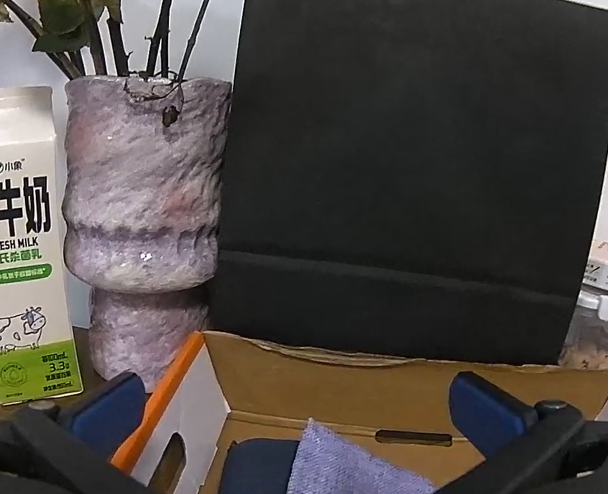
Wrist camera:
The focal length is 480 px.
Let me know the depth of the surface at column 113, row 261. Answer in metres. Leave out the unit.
0.306
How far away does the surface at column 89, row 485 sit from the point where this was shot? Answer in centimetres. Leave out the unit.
6.3
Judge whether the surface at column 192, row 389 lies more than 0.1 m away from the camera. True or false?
True
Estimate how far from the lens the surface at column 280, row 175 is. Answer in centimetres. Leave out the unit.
30.3
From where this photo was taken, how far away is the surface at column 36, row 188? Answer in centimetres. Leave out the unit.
28.2
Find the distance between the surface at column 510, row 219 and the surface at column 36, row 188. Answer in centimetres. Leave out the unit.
31.4
